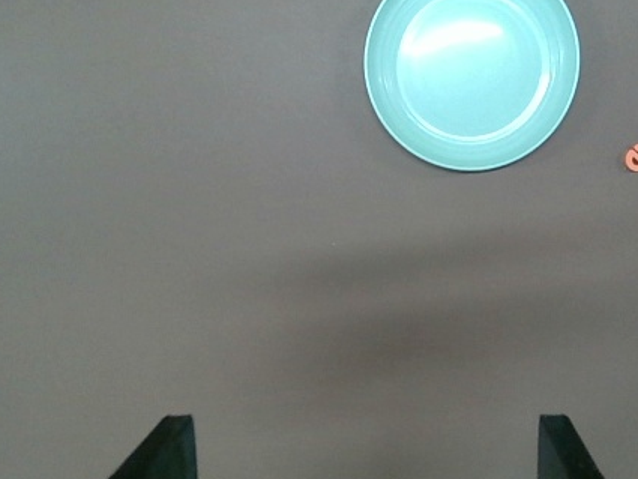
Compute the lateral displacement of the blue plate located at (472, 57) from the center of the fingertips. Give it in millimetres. Right 72 millimetres
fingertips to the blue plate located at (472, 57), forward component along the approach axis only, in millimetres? 402 millimetres
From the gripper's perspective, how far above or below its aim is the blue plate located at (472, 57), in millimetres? Up 169 millimetres
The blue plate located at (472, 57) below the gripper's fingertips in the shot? No
